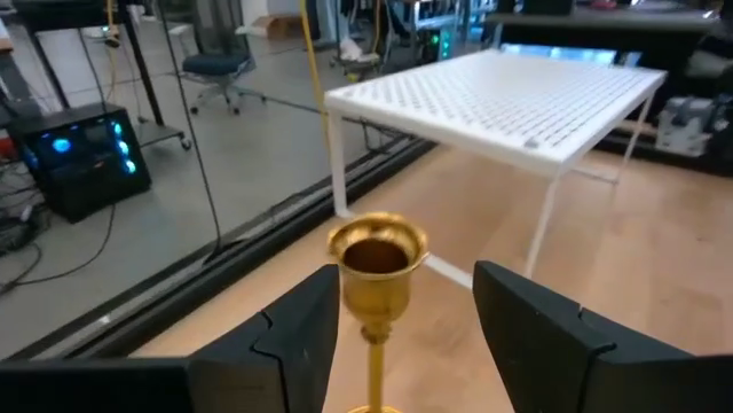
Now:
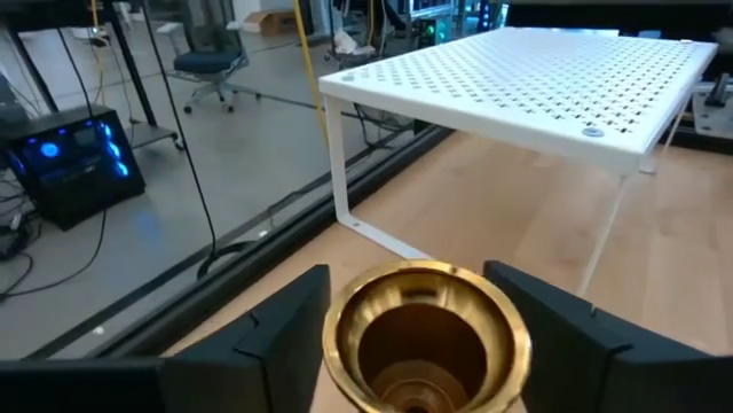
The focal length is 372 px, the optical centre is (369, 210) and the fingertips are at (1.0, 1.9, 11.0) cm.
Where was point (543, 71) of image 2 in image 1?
[513, 92]
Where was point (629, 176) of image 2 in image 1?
[553, 180]
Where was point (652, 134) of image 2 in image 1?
[576, 148]
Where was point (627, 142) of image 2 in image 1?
[554, 154]
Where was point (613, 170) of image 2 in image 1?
[541, 176]
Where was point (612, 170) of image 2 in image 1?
[541, 176]
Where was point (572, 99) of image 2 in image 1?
[527, 117]
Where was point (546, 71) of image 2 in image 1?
[516, 92]
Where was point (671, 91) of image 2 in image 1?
[608, 112]
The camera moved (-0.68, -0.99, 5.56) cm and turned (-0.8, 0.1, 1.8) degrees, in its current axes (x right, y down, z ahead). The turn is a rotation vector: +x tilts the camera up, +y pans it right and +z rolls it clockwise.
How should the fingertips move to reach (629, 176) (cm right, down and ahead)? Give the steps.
Same point in image 1: (553, 180)
Lens distortion: small
Without the rotation = (553, 180) rotated by (0.8, -0.1, -1.8) degrees = (551, 169)
Shift in x = 551 − 629 = -78 px
Pixels from centre = 551 − 369 = 182 px
Depth = (focal length × move right − pixels from centre × move ahead) / shift = (372 × (-0.68) − 182 × 5.56) / (-78) = (-252.96 − 1011.92) / (-78) = -1264.88 / (-78) = 16.2 cm
Right of the camera ≈ 11.5 cm
Down from the camera ≈ -1.5 cm
From the fingertips = (right, down, depth) − fingertips = (11.5, -1.5, 16.2) − (1.0, 1.9, 11.0) = (10.5, -3.4, 5.2) cm
If I closed now, would that point be between the fingertips? no
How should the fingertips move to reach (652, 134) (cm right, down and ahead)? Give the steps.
Same point in image 1: (576, 148)
Lens distortion: small
Without the rotation = (576, 148) rotated by (0.8, -0.1, -1.8) degrees = (574, 136)
Shift in x = 574 − 652 = -78 px
Pixels from centre = 574 − 369 = 205 px
Depth = (focal length × move right − pixels from centre × move ahead) / shift = (372 × (-0.68) − 205 × 5.56) / (-78) = (-252.96 − 1139.8) / (-78) = -1392.76 / (-78) = 17.9 cm
Right of the camera ≈ 13.8 cm
Down from the camera ≈ -3.7 cm
From the fingertips = (right, down, depth) − fingertips = (13.8, -3.7, 17.9) − (1.0, 1.9, 11.0) = (12.8, -5.6, 6.9) cm
If I closed now, would that point be between the fingertips? no
